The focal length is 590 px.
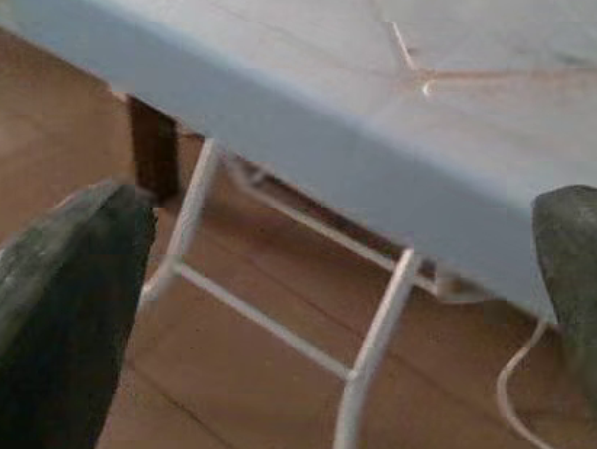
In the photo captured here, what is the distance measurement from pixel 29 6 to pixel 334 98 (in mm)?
167

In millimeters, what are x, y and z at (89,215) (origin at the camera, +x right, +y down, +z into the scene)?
(-29, -1, 81)

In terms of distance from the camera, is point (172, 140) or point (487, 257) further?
point (172, 140)

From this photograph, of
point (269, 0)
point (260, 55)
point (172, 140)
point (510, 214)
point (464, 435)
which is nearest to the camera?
point (510, 214)

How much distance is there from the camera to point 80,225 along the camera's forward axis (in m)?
0.08

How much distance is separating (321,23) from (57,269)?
0.21m

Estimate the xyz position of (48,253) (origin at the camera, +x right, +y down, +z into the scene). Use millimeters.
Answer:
(-30, 3, 71)

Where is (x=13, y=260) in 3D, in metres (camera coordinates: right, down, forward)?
(-0.033, 0.004, 0.070)

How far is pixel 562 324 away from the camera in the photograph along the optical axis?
0.303 ft

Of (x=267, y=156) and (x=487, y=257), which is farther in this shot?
(x=267, y=156)

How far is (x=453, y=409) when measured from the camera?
36.13 inches

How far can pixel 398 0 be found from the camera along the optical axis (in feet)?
0.92

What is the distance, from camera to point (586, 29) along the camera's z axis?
0.28m

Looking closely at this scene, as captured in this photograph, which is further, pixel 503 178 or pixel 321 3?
pixel 321 3

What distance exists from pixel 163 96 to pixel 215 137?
0.03 metres

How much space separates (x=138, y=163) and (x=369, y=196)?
0.99 m

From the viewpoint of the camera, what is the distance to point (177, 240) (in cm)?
88.7

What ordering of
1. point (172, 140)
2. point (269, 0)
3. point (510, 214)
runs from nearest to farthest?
1. point (510, 214)
2. point (269, 0)
3. point (172, 140)

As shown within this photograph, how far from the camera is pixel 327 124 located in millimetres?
204

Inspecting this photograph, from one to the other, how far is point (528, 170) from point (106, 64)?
0.19 metres

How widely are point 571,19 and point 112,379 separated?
30.0 centimetres

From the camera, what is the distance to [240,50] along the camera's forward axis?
22.6 centimetres

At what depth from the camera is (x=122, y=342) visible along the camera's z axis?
0.290 feet
